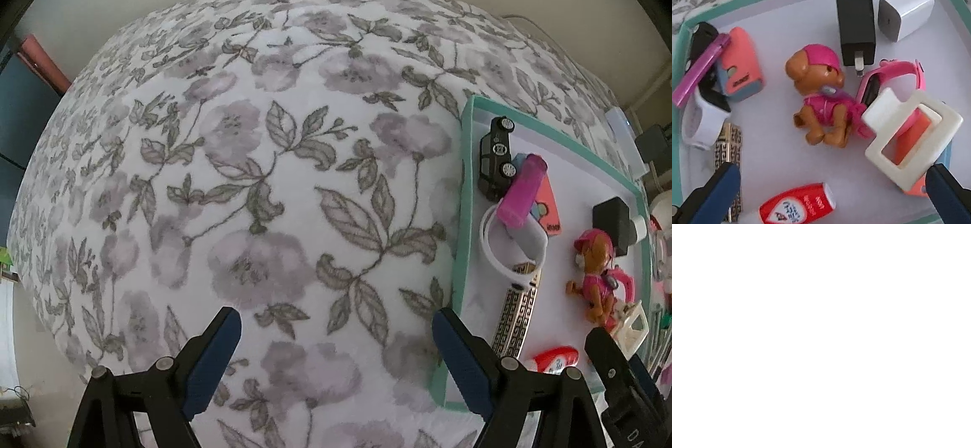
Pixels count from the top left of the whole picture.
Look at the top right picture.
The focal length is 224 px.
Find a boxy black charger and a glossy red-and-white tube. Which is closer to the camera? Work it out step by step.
Boxy black charger: at (856, 23), depth ≈ 16.0 cm
Glossy red-and-white tube: at (790, 210), depth ≈ 13.7 cm
Comparison: 13.7 < 16.0
Answer: glossy red-and-white tube
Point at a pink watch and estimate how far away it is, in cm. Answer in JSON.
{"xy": [892, 75], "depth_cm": 16.8}
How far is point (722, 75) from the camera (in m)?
0.183
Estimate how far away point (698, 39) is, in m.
0.193
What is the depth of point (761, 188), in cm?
16.4
